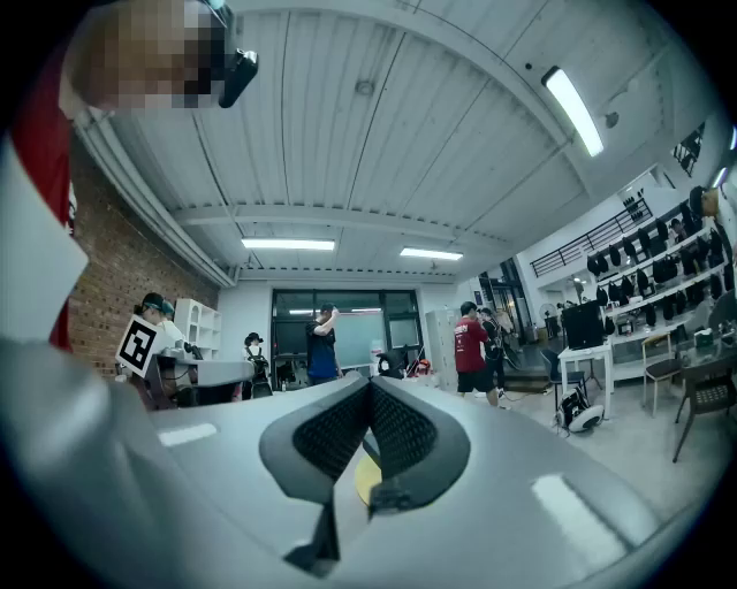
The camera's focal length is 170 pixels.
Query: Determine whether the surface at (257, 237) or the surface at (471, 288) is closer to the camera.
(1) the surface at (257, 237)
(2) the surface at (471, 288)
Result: 1
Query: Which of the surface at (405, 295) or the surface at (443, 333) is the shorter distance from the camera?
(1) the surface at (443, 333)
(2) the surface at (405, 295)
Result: 1
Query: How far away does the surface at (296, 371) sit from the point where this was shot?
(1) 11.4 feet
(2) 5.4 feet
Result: 1
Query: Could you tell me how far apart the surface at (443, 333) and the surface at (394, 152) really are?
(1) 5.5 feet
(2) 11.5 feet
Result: 2
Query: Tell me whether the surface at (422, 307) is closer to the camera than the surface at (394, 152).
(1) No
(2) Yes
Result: 1
